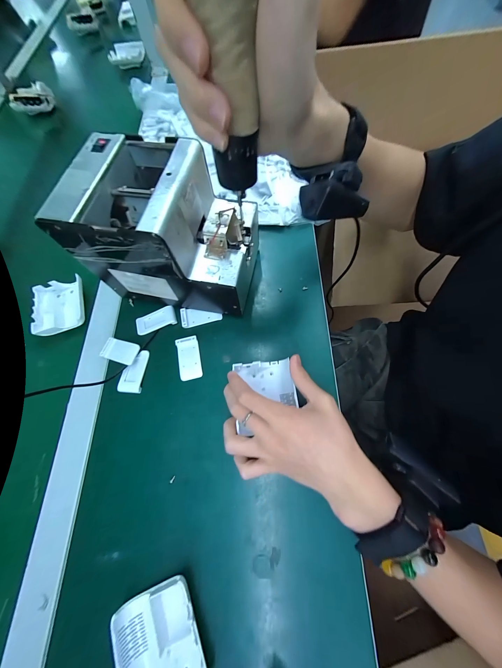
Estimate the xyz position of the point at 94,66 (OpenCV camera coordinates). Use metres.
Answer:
(-0.505, -0.865, 0.733)

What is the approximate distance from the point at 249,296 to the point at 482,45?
2.630 ft

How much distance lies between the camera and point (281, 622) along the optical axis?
20.8cm

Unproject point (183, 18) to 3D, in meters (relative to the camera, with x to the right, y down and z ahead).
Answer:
(-0.032, -0.149, 0.108)

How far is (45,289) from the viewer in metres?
0.345

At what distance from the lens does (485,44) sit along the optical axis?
504 millimetres

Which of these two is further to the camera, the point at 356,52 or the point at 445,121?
the point at 445,121

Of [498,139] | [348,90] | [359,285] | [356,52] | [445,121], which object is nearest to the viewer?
[498,139]

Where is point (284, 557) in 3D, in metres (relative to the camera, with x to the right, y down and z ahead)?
(0.032, 0.220, 0.223)

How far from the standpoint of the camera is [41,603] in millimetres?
226

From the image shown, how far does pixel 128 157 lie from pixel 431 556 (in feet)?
1.507

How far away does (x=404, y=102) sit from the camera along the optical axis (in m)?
0.601

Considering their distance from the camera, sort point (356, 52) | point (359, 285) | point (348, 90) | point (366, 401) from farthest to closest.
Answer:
point (348, 90)
point (356, 52)
point (359, 285)
point (366, 401)

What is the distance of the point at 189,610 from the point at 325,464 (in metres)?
0.176

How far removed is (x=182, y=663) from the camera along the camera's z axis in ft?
0.659

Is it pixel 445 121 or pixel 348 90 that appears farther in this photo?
pixel 445 121

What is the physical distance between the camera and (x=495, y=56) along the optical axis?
52.5 cm

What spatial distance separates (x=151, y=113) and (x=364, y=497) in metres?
0.715

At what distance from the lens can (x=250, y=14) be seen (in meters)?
0.110

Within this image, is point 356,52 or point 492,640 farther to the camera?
point 356,52

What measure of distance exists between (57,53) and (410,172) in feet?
3.887

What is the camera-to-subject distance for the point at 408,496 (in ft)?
0.623

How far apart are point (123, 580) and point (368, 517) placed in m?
0.246
